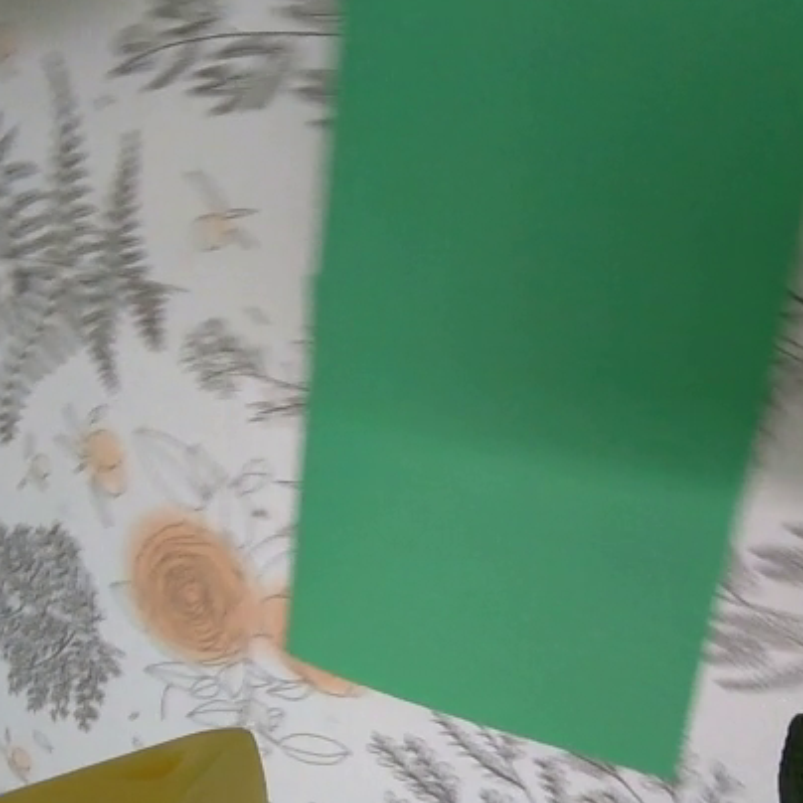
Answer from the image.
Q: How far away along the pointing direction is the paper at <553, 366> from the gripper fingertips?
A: Looks like 7.6 cm.
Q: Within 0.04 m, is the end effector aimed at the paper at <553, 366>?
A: yep
